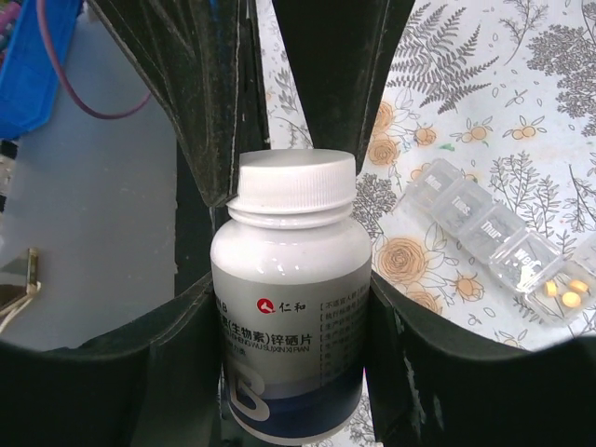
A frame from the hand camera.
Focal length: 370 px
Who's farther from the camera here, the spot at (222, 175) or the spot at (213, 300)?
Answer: spot at (213, 300)
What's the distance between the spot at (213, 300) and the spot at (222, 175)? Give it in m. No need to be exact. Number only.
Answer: 0.04
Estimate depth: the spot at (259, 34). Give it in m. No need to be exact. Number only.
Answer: 0.47
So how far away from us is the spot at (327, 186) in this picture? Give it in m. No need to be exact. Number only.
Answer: 0.09
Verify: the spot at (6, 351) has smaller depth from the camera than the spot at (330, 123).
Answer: Yep.
